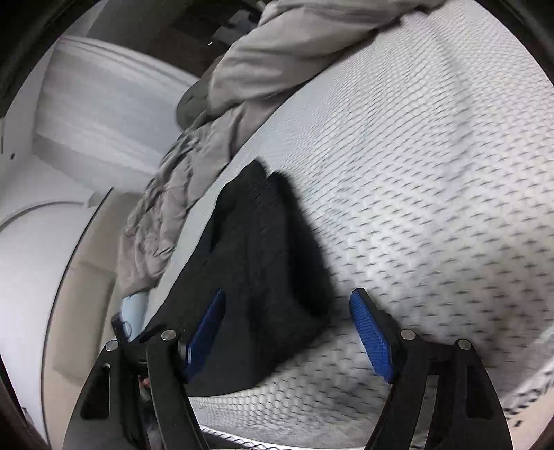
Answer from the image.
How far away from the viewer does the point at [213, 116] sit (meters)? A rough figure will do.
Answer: 0.56 m or so.
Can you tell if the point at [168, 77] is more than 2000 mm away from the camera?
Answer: nope
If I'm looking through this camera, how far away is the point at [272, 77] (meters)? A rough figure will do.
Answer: 0.37 m, roughly.
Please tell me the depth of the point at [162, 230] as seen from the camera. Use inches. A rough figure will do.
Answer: Looks like 32 in.
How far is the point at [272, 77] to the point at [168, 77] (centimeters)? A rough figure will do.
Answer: roughly 155 cm
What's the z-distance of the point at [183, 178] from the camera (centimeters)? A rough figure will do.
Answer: Its depth is about 73 cm.
